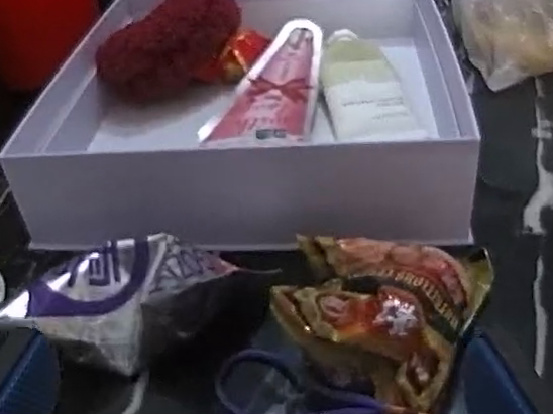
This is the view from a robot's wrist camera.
**Pick the pale green tube at pixel [366, 93] as your reference: is the pink tube at pixel [270, 98] to the left or to the right in the frame?**
left

**As seen in the frame, should the silver-purple pouch be carried up or down to reach the pale green tube at pixel [366, 93]?**
up

**Horizontally in the photo, is the path from the red snack packet to the pink tube at pixel [270, 98] to the right or to the left?**
left

**Using the pink tube at pixel [270, 98] as the baseline, is the red snack packet closer to the camera or farther from it?**
closer

**Getting the pink tube at pixel [270, 98] to the red fuzzy heart means moving it which way on screen, right or left?**
left

**left or right: which way does the pale green tube at pixel [366, 93] go to reach the open lilac gift box at pixel [245, 193]?**
left

**Which horizontal direction in the frame leads the silver-purple pouch to the red snack packet?**
right

**Hey, can you tell me if the red fuzzy heart is narrower than 3 in?**
yes

